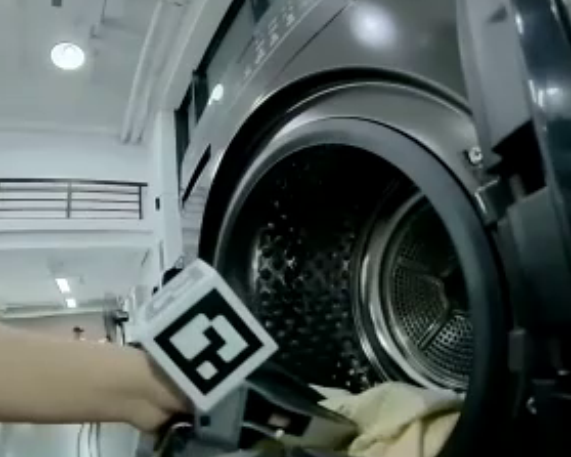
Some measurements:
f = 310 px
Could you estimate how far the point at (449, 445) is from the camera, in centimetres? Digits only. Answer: 15.2
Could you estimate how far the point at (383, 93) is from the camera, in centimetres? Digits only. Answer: 22.9
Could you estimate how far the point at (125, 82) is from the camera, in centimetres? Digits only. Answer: 493.9
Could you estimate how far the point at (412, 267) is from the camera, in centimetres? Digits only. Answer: 69.6
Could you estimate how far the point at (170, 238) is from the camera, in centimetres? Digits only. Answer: 442.0
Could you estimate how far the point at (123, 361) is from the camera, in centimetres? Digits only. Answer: 18.6
